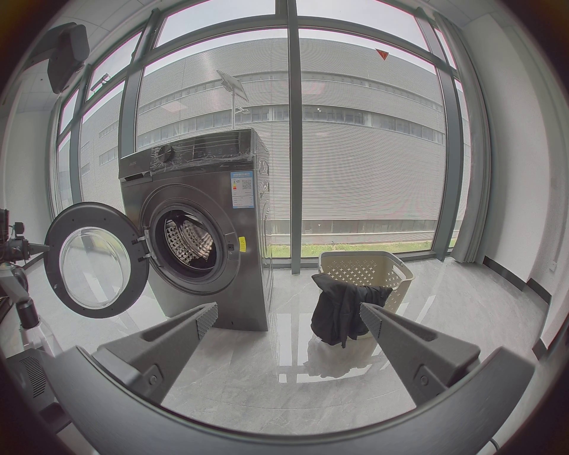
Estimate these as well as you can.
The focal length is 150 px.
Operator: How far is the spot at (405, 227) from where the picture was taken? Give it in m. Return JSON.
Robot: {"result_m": 1.174}
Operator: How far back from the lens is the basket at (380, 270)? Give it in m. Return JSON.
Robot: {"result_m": 0.698}
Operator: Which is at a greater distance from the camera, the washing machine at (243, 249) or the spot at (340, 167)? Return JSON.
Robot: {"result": "spot at (340, 167)"}
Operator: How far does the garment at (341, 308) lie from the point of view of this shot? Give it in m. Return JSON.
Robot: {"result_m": 0.451}
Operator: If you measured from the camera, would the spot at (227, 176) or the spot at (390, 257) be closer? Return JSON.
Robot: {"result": "spot at (227, 176)"}
